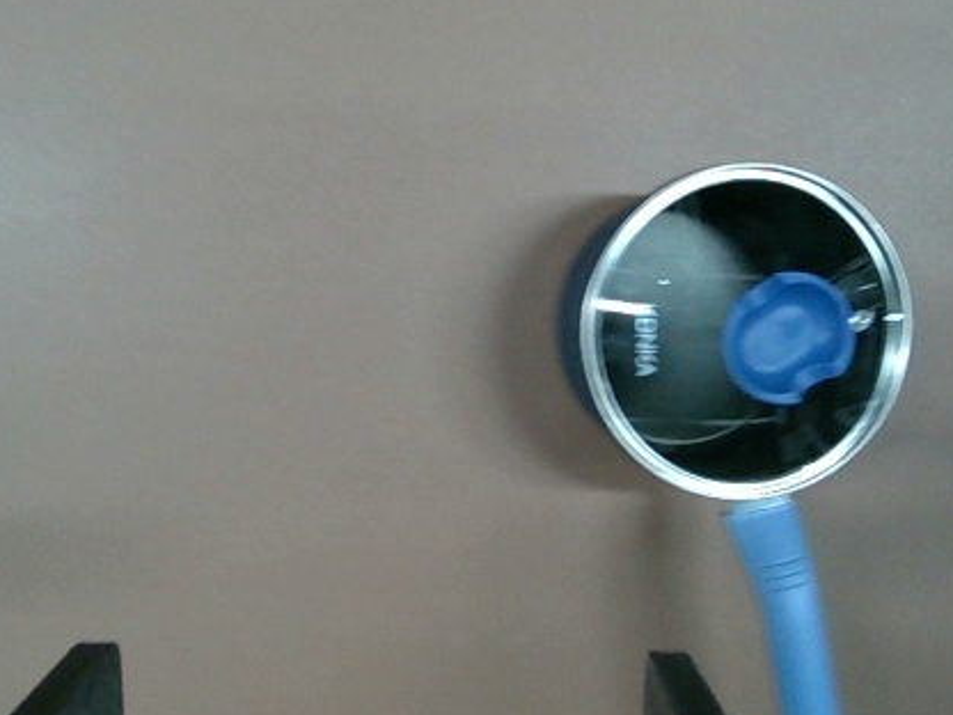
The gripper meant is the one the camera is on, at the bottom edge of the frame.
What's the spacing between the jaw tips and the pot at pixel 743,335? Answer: About 28.9 centimeters
